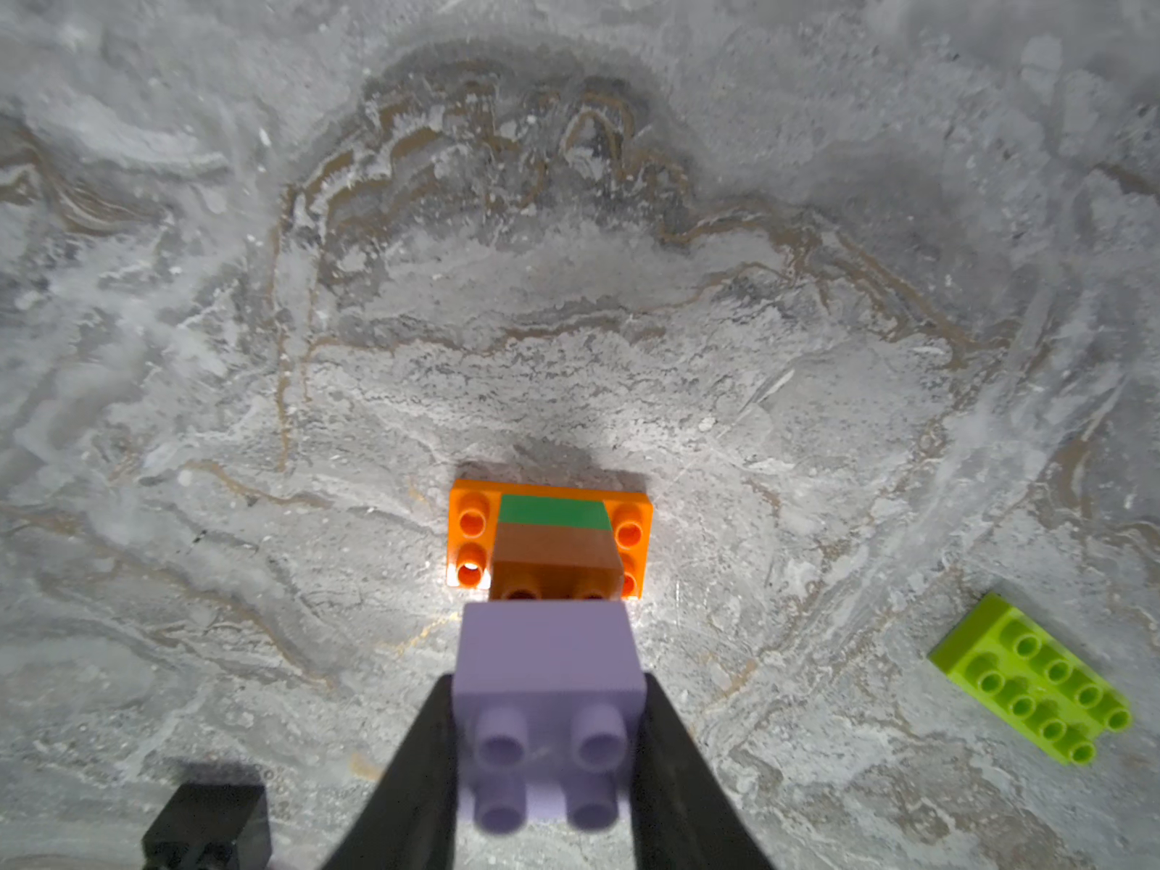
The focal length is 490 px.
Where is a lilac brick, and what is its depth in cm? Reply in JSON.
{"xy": [550, 678], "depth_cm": 7.9}
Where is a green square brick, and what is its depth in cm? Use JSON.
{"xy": [1000, 654], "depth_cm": 16.8}
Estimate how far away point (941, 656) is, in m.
0.175
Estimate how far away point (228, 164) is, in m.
0.136
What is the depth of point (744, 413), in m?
0.157
